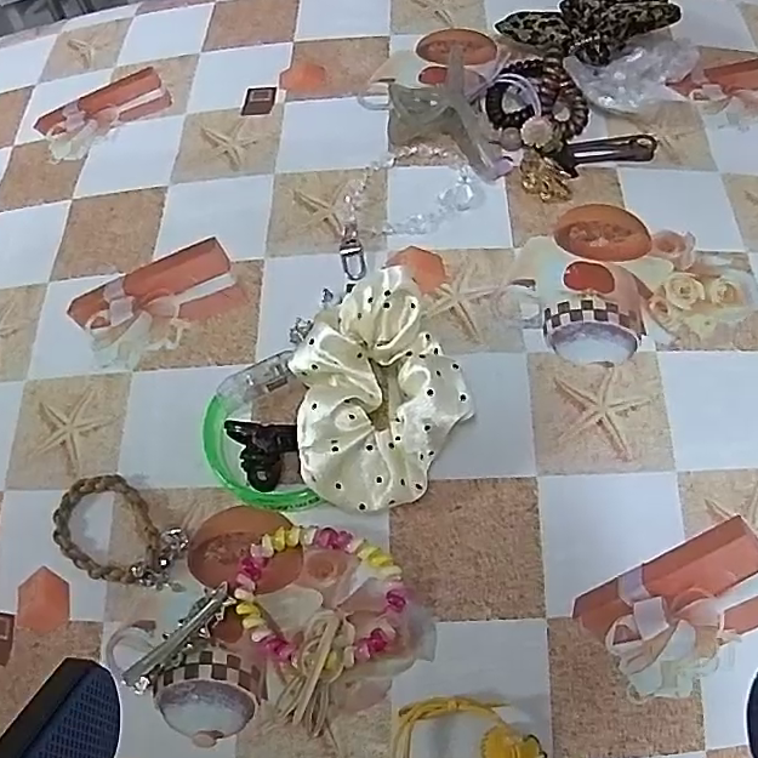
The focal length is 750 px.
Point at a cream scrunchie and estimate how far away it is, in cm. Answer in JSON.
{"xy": [386, 395], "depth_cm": 32.1}
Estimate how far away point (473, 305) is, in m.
0.367
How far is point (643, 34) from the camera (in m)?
0.421
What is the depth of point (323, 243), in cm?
38.4
